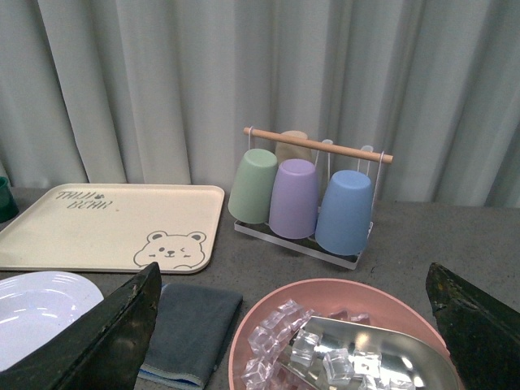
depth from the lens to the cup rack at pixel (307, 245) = 54.1 centimeters
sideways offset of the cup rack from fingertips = 7.0 centimeters to the right
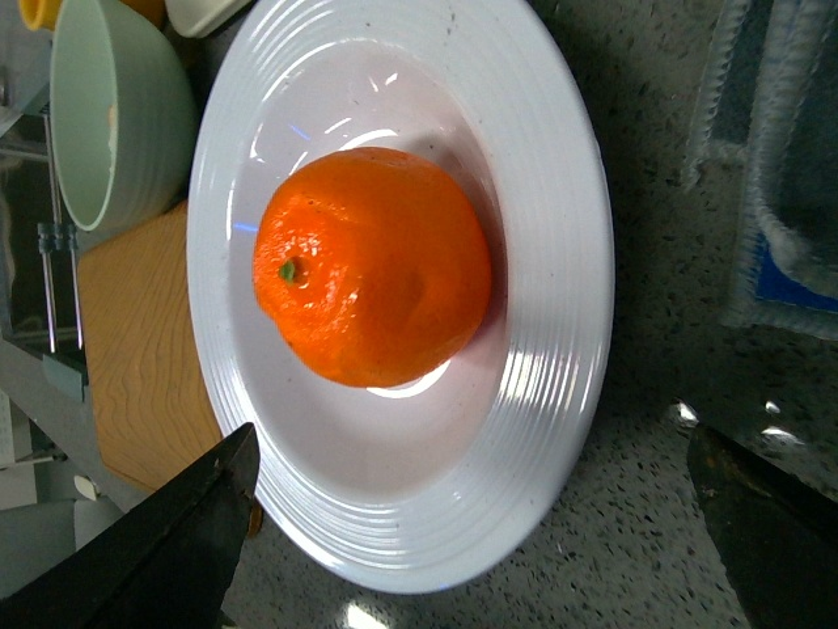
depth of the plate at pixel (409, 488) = 17.5 centimeters
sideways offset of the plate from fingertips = 1.1 centimeters to the left
